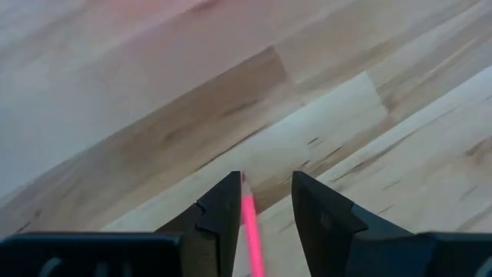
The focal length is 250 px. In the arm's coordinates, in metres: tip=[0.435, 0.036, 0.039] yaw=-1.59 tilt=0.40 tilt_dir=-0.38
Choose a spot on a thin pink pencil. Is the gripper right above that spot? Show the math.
Thin pink pencil: pixel (248, 201)
Spot straight below the gripper: (252, 172)
Offset right in the image ≈ -0.003 m
Offset up in the image ≈ -0.018 m
Image right, in the arm's axes = (cos(yaw), sin(yaw)) = (cos(-1.59), sin(-1.59)) = (-0.019, -1.000)
Image up, in the arm's axes = (-sin(yaw), cos(yaw)) = (1.000, -0.019)
Move = offset right × image right + offset up × image up = -0.003 × (-0.019, -1.000) + (-0.018) × (1.000, -0.019) = (-0.018, 0.003) m
New position = tip + move = (0.435, 0.036) + (-0.018, 0.003) = (0.417, 0.039) m
Distance to move = √((-0.018)² + 0.003²) = 0.018 m
Lined up (within 0.02 m)? 0.018 < 0.02, so yes
